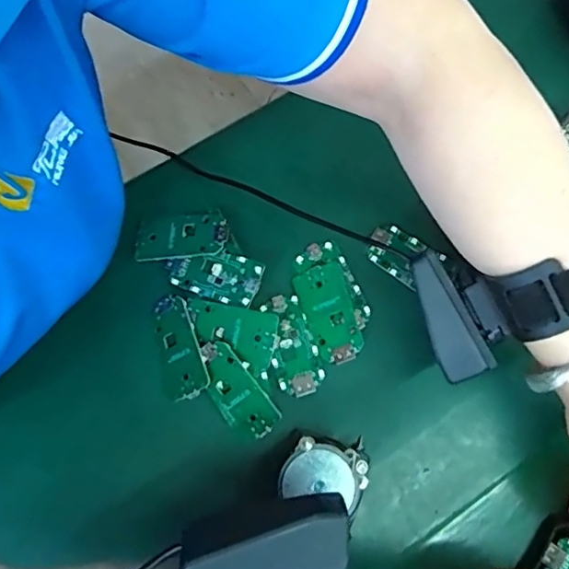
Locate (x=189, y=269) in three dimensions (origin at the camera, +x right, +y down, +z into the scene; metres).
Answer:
(-0.059, -0.011, 0.376)

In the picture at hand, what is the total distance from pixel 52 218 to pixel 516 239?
22.2 centimetres

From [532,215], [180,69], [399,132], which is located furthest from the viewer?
[180,69]

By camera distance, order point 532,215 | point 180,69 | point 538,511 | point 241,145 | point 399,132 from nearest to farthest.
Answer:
1. point 532,215
2. point 399,132
3. point 538,511
4. point 241,145
5. point 180,69

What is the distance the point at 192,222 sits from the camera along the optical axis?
0.384m

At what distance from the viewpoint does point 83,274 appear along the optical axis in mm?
328

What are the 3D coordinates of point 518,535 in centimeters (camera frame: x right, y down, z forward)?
(14.7, 15.4, 34.7)

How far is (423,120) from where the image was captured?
24.9 centimetres

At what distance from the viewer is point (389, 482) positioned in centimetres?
34.5

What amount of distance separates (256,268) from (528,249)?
0.562 ft

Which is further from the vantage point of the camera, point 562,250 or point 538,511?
point 538,511

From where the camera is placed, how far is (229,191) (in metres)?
0.395

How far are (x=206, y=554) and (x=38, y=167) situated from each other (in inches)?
7.05

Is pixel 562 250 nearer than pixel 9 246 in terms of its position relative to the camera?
Yes

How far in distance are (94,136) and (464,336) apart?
0.210 meters

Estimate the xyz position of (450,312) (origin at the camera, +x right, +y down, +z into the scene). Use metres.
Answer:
(0.089, 0.014, 0.293)

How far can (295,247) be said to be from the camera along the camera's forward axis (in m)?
0.383

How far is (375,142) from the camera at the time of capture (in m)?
0.363

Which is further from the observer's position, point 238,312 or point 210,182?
point 210,182

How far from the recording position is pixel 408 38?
0.245 m

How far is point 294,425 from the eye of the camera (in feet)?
1.164

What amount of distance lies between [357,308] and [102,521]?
0.671 ft

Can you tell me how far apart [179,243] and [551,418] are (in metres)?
0.270
